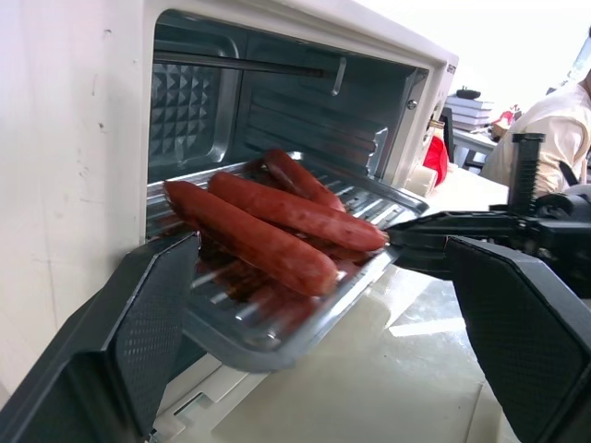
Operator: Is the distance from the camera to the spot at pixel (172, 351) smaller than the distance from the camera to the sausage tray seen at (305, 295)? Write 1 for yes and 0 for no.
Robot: 1
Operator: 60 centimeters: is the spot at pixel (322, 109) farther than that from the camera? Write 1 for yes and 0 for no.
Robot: 0
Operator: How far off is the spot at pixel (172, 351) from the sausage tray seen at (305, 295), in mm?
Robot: 98 millimeters
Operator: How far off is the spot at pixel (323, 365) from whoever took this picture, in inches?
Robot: 10.2 inches
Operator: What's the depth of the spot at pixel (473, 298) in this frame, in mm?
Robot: 88 millimeters
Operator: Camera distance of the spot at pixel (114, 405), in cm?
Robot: 6.2 centimeters
